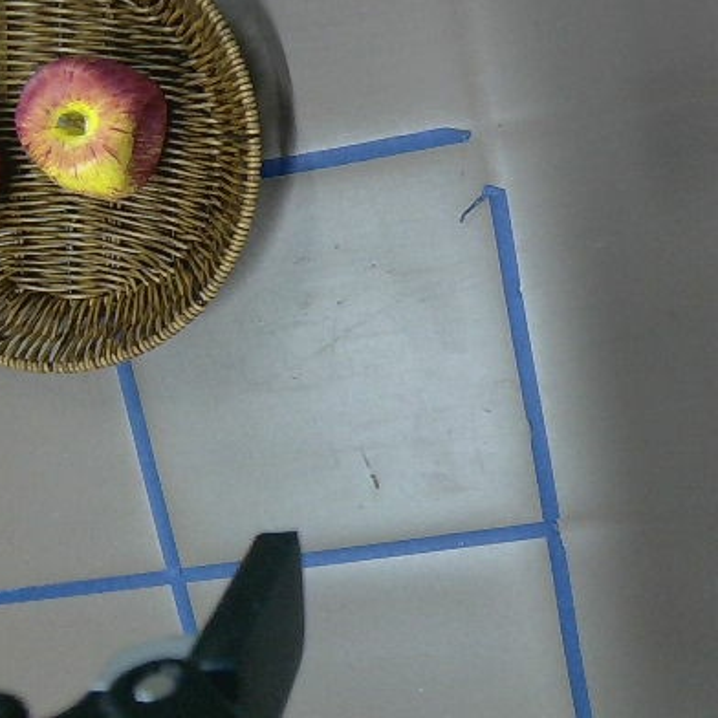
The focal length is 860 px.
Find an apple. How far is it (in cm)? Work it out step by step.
Position in the image: (92, 114)
Edges: (68, 189), (111, 61)
Size in the image = √((111 - 68)² + (189 - 61)²) = 135 px
Actual size ≈ 6.7 cm
Distance = focal length × actual size / size in the image = 860 × 6.7 / 135 = 42.7 cm
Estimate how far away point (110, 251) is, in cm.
48.7
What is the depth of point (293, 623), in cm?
13.5
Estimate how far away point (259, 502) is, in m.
0.518
